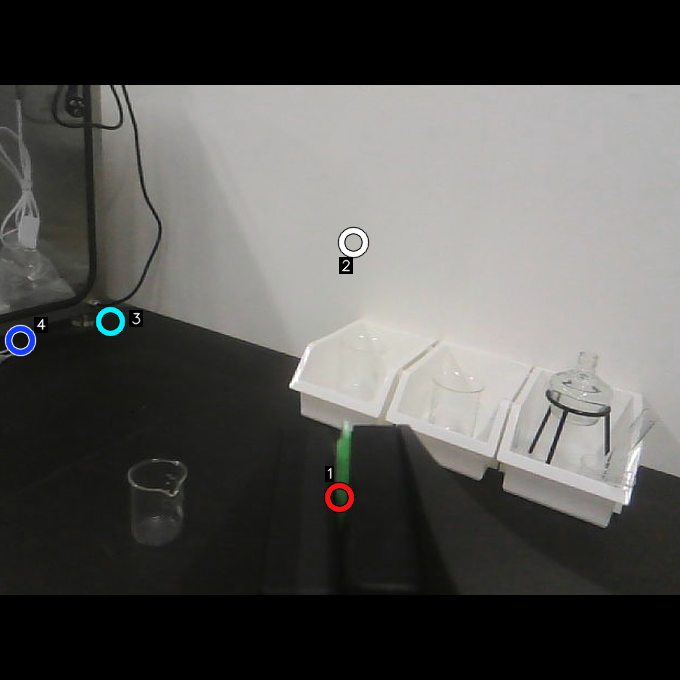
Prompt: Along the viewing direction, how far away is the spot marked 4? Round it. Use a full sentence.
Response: Along the camera's viewing axis, the spot marked 4 is 103 centimeters out.

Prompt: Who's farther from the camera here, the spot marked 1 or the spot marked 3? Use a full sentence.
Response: Depth comparison of the spot marked 1 and the spot marked 3: the farther is the spot marked 3.

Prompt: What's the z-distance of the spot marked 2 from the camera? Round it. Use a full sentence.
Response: From where the picture was taken, the spot marked 2 is about 98 centimeters away.

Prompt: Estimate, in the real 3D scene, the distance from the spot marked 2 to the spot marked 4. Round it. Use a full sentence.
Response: As the crow flies, the spot marked 2 to the spot marked 4 is 65 centimeters.

